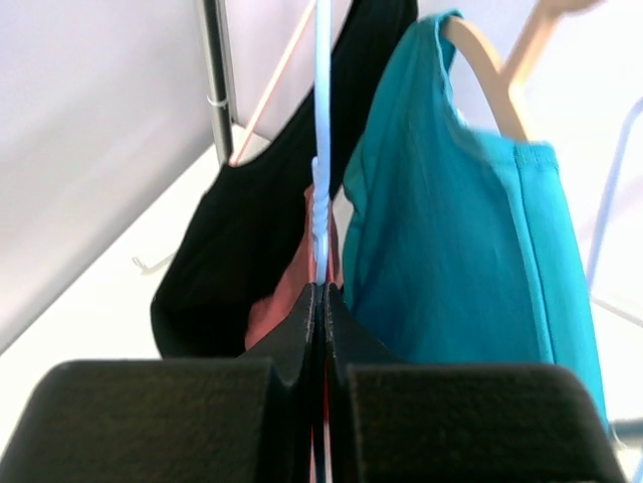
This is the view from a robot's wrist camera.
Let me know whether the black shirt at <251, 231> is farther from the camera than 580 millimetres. No.
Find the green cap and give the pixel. No green cap in view.
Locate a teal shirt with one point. <452, 231>
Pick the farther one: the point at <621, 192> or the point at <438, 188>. The point at <621, 192>.
